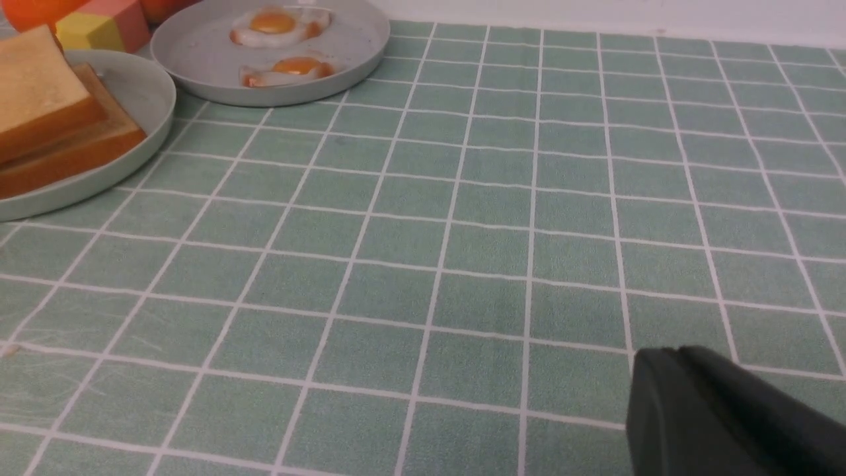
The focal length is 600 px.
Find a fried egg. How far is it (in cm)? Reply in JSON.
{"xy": [274, 27], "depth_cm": 50.9}
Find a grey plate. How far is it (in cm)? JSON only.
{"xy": [192, 48], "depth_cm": 49.2}
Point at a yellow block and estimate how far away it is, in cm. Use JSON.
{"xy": [86, 32], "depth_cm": 44.7}
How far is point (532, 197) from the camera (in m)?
0.369
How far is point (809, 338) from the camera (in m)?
0.289
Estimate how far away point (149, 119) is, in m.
0.413
